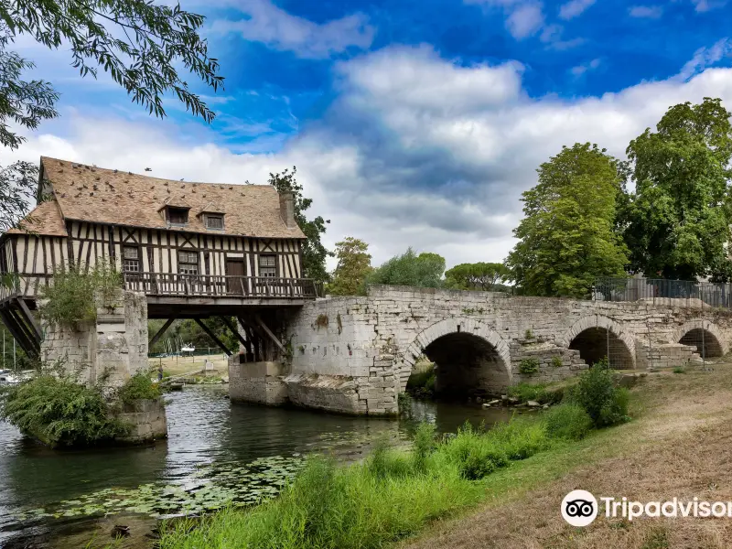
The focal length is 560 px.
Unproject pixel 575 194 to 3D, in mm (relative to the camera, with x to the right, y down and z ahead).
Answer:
(7856, -3009, 21362)

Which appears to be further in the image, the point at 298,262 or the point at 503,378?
the point at 298,262

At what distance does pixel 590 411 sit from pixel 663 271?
62.4 ft

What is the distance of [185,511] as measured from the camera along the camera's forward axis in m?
6.77

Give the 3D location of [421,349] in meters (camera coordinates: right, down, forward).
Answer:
(1.48, 2.02, 15.13)

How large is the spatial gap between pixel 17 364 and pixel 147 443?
16.3 feet

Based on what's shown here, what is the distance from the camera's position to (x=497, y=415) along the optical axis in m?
14.0

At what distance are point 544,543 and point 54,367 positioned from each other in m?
10.9

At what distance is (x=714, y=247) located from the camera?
2355cm

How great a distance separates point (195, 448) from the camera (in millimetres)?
11045

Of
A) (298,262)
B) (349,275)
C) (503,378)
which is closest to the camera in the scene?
(503,378)

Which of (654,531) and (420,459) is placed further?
(420,459)

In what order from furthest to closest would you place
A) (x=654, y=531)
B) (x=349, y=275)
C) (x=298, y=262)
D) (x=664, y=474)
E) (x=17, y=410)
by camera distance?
(x=349, y=275) → (x=298, y=262) → (x=17, y=410) → (x=664, y=474) → (x=654, y=531)

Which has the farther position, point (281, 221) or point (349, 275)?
point (349, 275)

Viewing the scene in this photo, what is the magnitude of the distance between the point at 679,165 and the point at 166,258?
67.8ft

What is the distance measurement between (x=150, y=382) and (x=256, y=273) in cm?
777

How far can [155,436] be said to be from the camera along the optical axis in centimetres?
1145

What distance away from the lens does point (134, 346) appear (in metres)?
12.0

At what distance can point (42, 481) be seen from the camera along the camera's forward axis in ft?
28.2

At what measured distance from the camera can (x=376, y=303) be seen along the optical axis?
14.7 m

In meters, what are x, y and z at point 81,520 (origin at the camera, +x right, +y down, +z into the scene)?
(-3.35, 2.90, 6.58)

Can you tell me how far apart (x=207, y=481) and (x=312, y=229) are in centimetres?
2029

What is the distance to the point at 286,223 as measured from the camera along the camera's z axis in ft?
65.7
